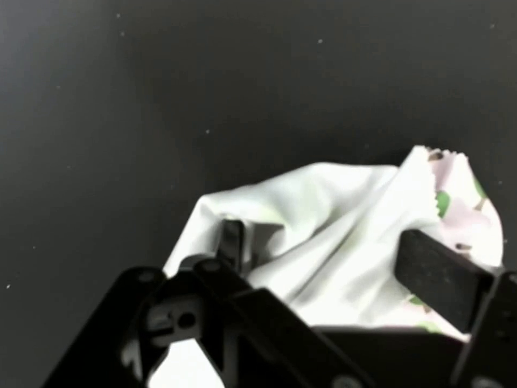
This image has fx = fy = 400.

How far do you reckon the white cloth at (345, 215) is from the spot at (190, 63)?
~3.2 in
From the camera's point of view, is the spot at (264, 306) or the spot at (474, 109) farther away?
the spot at (474, 109)
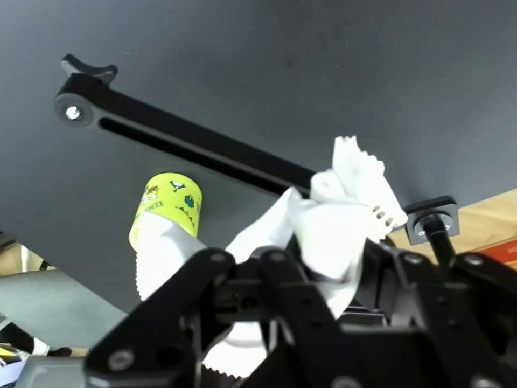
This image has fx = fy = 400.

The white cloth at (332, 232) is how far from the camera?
~5.8 in
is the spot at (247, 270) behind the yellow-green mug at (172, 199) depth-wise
no
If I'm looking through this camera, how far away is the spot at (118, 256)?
~27.8 in
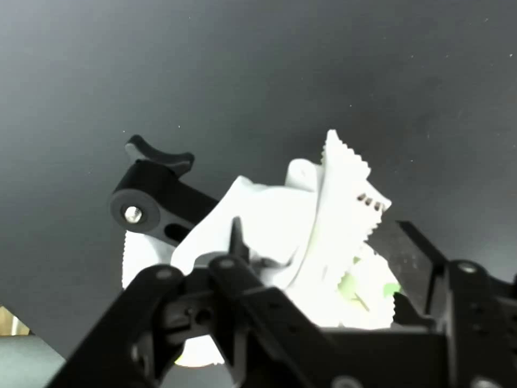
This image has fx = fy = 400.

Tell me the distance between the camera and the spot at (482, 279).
~4.7 in
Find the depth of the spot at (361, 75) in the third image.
~14.5 in
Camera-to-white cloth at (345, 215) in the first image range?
~6.1 in
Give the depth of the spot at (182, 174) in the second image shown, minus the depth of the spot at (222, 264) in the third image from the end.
17.9 in
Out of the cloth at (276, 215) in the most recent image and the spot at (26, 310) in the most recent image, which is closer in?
the cloth at (276, 215) in the most recent image
